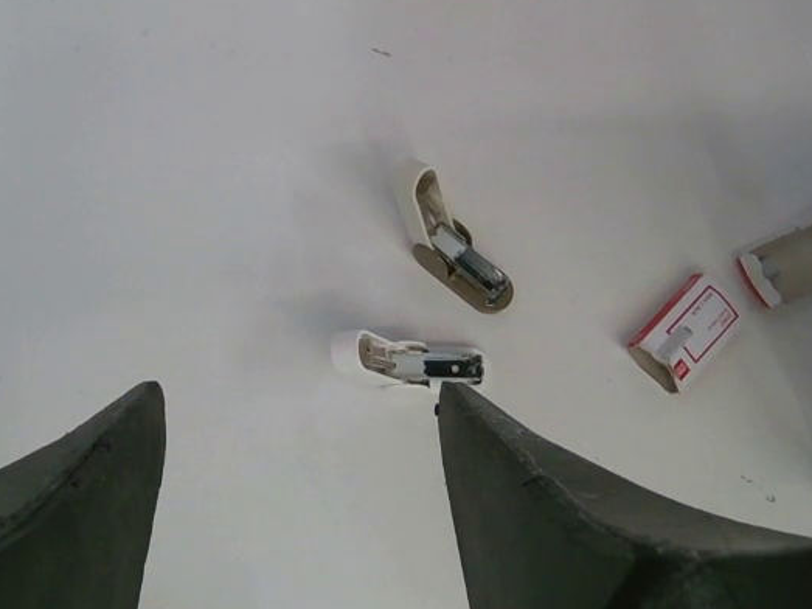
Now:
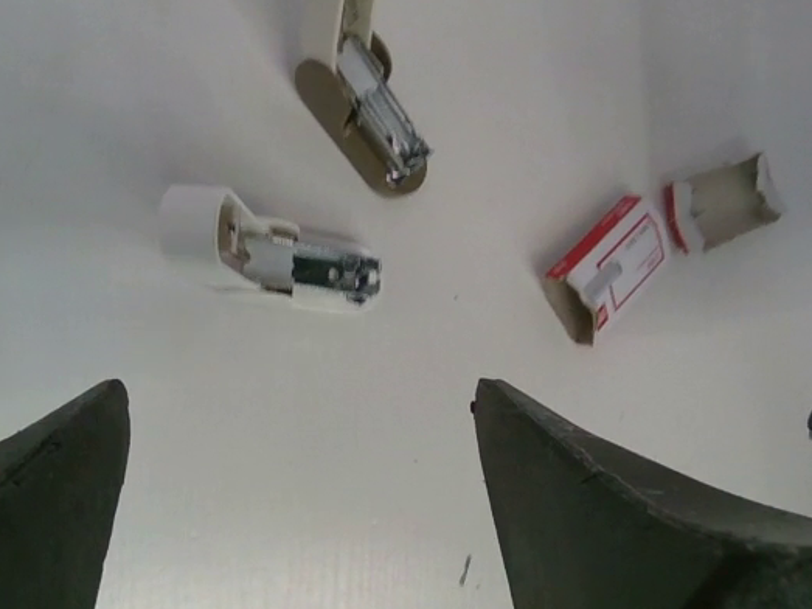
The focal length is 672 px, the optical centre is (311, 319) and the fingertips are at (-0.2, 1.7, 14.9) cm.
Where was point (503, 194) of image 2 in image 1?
[583, 295]
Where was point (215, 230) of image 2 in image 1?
[357, 354]
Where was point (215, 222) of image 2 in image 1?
[356, 350]
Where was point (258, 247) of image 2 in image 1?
[400, 358]
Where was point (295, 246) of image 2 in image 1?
[425, 354]
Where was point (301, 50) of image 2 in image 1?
[411, 239]
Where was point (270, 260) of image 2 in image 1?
[409, 365]
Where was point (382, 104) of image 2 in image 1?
[471, 258]
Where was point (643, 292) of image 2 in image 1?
[723, 345]
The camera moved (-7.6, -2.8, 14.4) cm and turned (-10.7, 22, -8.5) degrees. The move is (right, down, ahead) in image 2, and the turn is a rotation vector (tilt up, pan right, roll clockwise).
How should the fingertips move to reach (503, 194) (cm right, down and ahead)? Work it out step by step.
In image 1: (583, 295)
Lens distortion: small
With the camera's turn undone = (583, 295) rotated by (10.7, -22, 8.5) degrees = (324, 193)
Parallax in x = 324 - 503 = -179 px
Pixels from centre = 324 - 311 = 13 px
Depth = (focal length · move right - pixels from centre · move ahead) / parallax = (672 · (-7.6) - 13 · 14.4) / (-179) = (-5107.2 - 187.2) / (-179) = -5294.4 / (-179) = 29.6 cm
Right of the camera = (x - centre x) · depth / focal length = (503 - 311) · 29.6 / 672 = 8.5 cm
Down from the camera = (y - centre y) · depth / focal length = (194 - 319) · 29.6 / 672 = -5.5 cm
Offset = (right, down, depth) - fingertips = (8.5, -5.5, 29.6) - (-0.2, 1.7, 14.9) = (8.7, -7.2, 14.7) cm
Between the fingers? no
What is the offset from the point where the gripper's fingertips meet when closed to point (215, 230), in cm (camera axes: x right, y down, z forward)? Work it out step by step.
In image 1: (357, 354)
Lens distortion: small
With the camera's turn undone = (357, 354) rotated by (10.7, -22, 8.5) degrees = (95, 212)
Parallax in x = 95 - 215 = -120 px
Pixels from centre = 95 - 311 = -216 px
Depth = (focal length · move right - pixels from centre · move ahead) / parallax = (672 · (-7.6) - (-216) · 14.4) / (-120) = (-5107.2 - (-3110.4)) / (-120) = -1996.8 / (-120) = 16.6 cm
Right of the camera = (x - centre x) · depth / focal length = (215 - 311) · 16.6 / 672 = -2.4 cm
Down from the camera = (y - centre y) · depth / focal length = (230 - 319) · 16.6 / 672 = -2.2 cm
Offset = (right, down, depth) - fingertips = (-2.4, -2.2, 16.6) - (-0.2, 1.7, 14.9) = (-2.2, -3.9, 1.7) cm
Between the fingers? no
